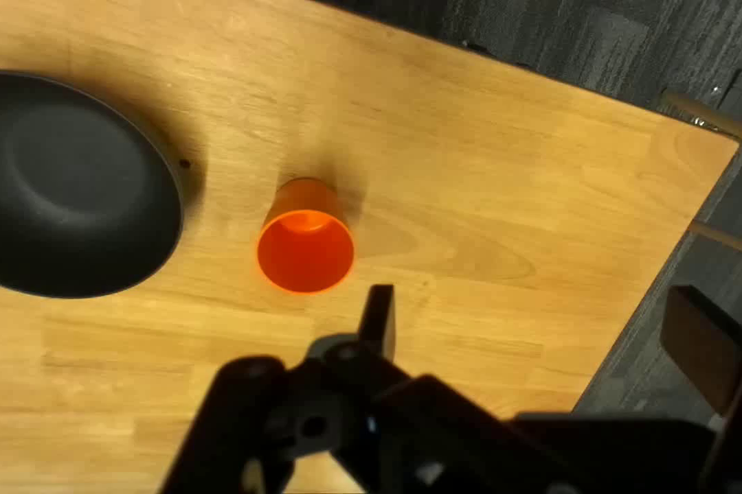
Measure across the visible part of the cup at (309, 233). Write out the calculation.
Real size ≈ 10.1 cm
Edge pixels: (294, 292), (324, 181)
Size in the image = √((324 − 294)² + (292 − 181)²) = 115 px
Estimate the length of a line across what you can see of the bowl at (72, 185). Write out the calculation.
Real size ≈ 15.4 cm
Edge pixels: (90, 96), (90, 297)
Size in the image = 297 − 96 = 201 px
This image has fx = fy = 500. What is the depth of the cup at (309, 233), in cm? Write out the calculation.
Depth = focal length × real size ÷ size in the image = 500 × 10.1 ÷ 115 = 43.9 cm
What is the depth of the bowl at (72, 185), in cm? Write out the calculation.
Depth = focal length × real size ÷ size in the image = 500 × 15.4 ÷ 201 = 38.3 cm
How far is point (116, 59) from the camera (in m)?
0.369
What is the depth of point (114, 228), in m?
0.429
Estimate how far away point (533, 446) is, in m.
0.077
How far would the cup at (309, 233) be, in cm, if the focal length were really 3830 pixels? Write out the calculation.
Depth = focal length × real size ÷ size in the image = 3830 × 10.1 ÷ 115 = 336.4 cm
